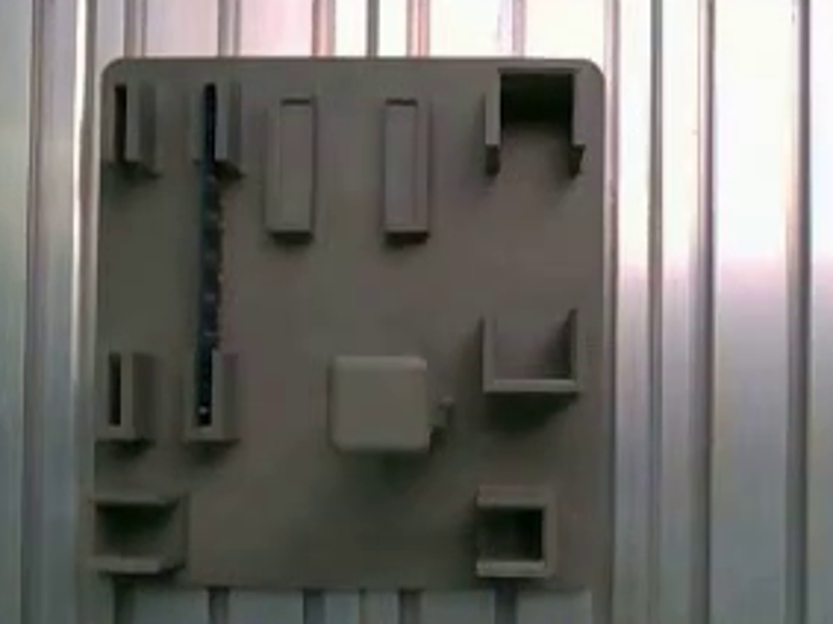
Input: How wide does the grey power box at pixel (357,369) measure?
Output: Edge to edge, the grey power box at pixel (357,369) spans 0.206 m.
Input: Guess how far the grey power box at pixel (357,369) is from the lens.
Output: The grey power box at pixel (357,369) appears at a camera distance of 0.338 m.
